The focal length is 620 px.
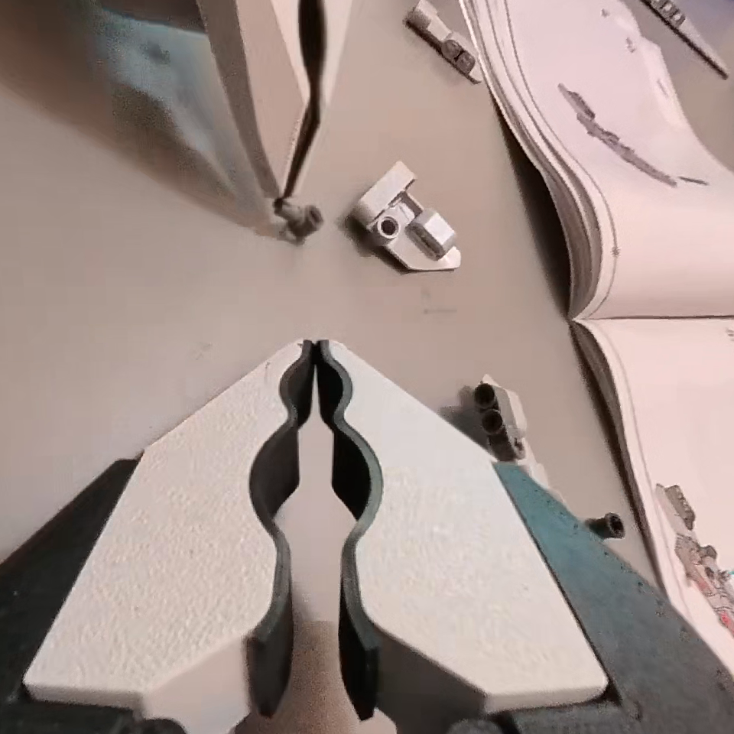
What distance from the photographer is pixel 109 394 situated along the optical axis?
138mm

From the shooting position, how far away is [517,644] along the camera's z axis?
2.69 inches

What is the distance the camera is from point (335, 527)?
0.156m

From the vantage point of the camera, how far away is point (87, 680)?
0.060m

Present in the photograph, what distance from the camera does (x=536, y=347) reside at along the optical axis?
22.1 centimetres

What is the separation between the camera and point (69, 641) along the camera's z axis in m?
0.064

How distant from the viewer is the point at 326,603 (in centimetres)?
14.7

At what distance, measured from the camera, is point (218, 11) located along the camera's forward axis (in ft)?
0.452
